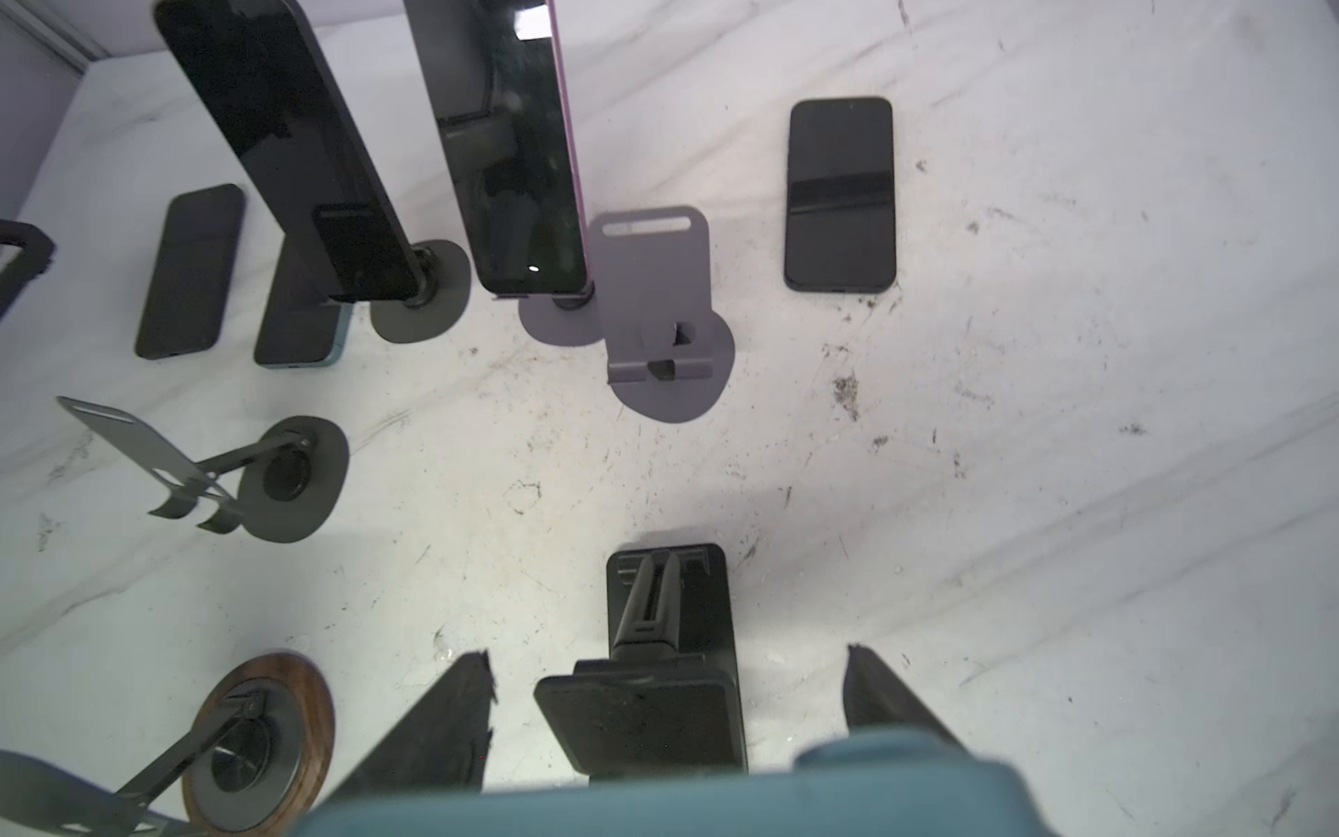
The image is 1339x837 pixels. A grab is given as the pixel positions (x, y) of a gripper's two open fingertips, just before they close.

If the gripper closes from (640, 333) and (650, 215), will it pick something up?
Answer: Yes

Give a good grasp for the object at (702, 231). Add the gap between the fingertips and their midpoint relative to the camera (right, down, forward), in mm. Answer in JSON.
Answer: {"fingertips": [[574, 299], [715, 221]], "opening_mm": 83, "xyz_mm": [-9, -70, 246]}

